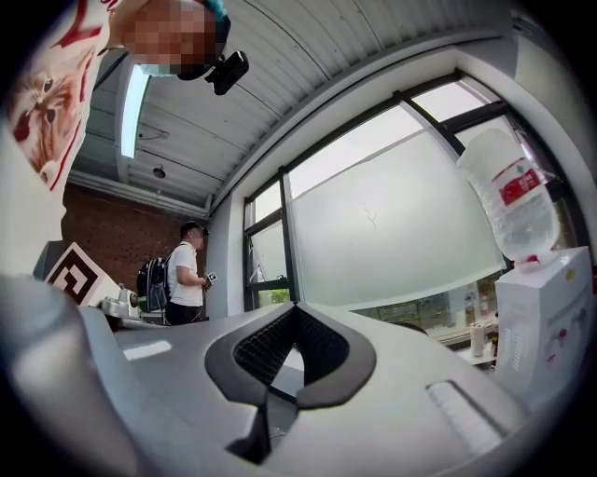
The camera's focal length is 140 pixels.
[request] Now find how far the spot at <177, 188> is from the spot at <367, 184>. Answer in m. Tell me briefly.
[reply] Measured point to point, the spot at <367, 184> and the spot at <177, 188> are 2.942 meters apart.
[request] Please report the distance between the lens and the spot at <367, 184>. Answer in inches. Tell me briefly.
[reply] The spot at <367, 184> sits 42.0 inches from the camera.
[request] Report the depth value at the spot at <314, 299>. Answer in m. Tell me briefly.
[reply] In camera coordinates, the spot at <314, 299> has a depth of 1.193 meters.
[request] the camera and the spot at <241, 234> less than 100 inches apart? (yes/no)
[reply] yes
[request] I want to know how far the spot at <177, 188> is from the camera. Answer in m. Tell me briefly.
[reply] From the lens, the spot at <177, 188> is about 2.031 meters away.
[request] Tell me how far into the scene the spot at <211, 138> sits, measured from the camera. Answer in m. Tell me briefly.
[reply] The spot at <211, 138> has a depth from the camera of 1.430 meters.
